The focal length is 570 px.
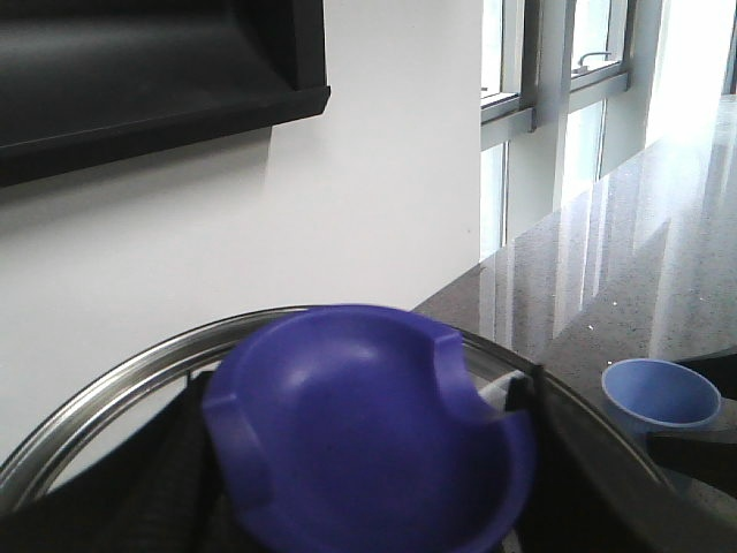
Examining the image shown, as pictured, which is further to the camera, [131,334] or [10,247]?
[131,334]

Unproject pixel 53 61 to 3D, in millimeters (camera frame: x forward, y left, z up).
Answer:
(340, 187, 114)

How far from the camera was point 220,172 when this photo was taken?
0.492 m

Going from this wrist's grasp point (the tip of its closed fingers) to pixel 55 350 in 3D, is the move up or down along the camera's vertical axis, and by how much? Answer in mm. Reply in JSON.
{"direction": "down", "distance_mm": 38}

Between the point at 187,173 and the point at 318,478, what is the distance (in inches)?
15.66

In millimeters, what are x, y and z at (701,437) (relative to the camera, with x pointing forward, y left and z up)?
(340, -197, -109)

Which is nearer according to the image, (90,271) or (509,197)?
(90,271)

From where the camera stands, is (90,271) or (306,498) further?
(90,271)

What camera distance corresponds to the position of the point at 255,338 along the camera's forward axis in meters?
0.124

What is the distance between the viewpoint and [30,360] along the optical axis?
0.406 m

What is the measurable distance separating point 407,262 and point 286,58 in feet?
1.189

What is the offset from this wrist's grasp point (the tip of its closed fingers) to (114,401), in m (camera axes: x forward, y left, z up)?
(0.065, 0.080, -0.014)

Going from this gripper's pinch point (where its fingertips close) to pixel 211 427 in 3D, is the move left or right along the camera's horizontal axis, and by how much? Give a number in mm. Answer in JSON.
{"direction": "left", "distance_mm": 28}

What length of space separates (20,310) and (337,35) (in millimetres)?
367

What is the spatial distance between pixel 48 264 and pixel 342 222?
30.1 cm

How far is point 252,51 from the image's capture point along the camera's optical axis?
0.440 m

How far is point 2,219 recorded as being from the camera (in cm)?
37.4

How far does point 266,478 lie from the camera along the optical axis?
0.326 feet

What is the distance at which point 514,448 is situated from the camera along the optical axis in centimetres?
10.5

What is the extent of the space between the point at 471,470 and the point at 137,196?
0.395m

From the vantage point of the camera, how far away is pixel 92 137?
0.341m

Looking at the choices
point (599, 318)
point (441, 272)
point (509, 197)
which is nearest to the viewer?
point (599, 318)

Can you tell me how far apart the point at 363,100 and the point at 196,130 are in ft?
0.836

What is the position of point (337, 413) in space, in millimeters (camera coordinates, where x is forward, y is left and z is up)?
(121, 7, -34)

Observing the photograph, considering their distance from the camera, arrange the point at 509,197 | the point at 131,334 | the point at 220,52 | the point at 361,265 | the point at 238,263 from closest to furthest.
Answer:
the point at 220,52, the point at 131,334, the point at 238,263, the point at 361,265, the point at 509,197

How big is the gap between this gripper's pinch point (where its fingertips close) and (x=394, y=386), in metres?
0.011

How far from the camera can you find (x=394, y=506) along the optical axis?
0.354ft
